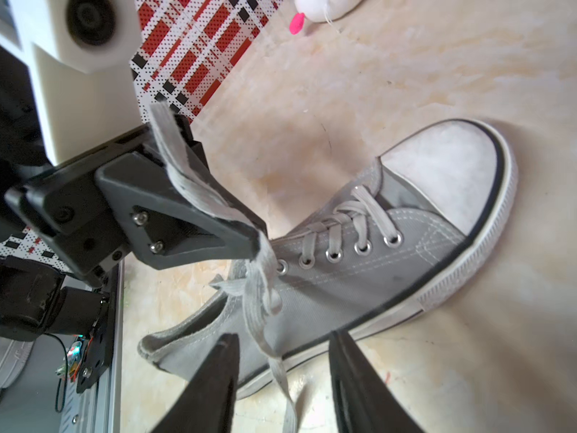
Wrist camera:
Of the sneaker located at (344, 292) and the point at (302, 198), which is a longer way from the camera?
The point at (302, 198) sits farther back.
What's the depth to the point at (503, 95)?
It's about 17.2 cm away.
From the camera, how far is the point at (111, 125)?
I'd estimate 13.1 cm.
